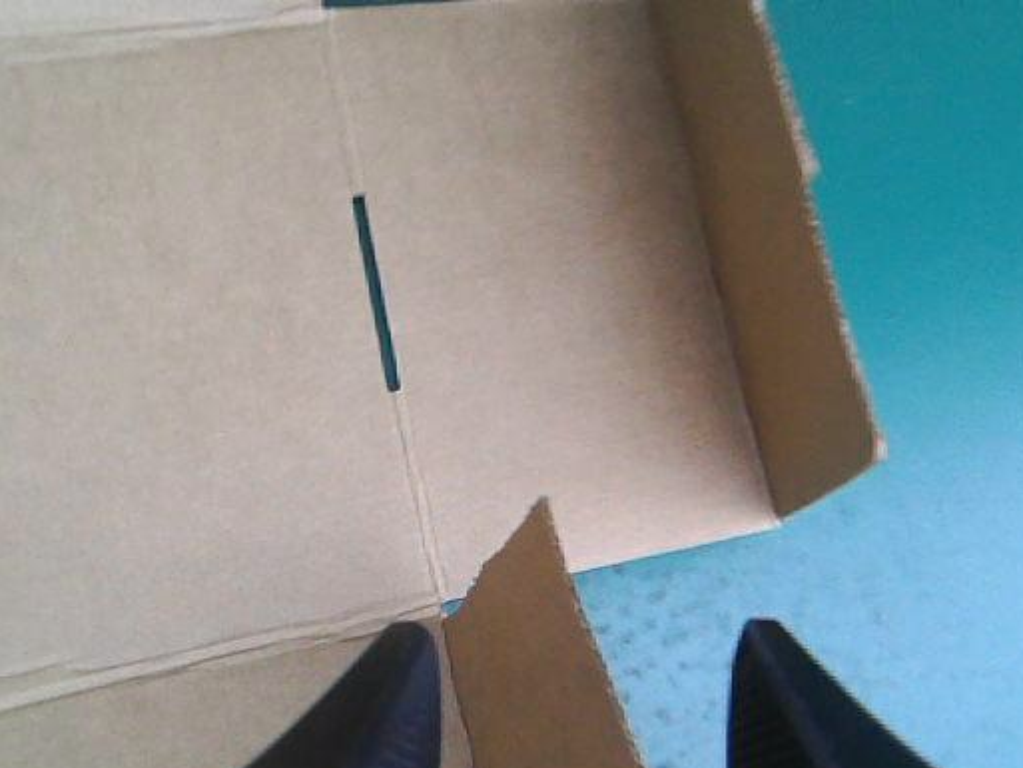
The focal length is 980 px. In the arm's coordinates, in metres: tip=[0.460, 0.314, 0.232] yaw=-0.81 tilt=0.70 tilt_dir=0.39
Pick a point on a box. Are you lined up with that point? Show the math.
Box: at (312, 290)
Where the gripper would land if lowered vertically: (404, 700)
Offset right in the image ≈ -0.034 m
Offset up in the image ≈ 0.111 m
Image right, in the arm's axes = (cos(yaw), sin(yaw)) = (cos(-0.81), sin(-0.81)) = (0.689, -0.724)
Image up, in the arm's axes = (-sin(yaw), cos(yaw)) = (0.724, 0.689)
Move = offset right × image right + offset up × image up = -0.034 × (0.689, -0.724) + 0.111 × (0.724, 0.689) = (0.057, 0.101) m
New position = tip + move = (0.460, 0.314) + (0.057, 0.101) = (0.517, 0.415) m
Length of the move = √(0.057² + 0.101²) = 0.116 m
Lined up (within 0.02 m)? 0.116 ≥ 0.02, so no
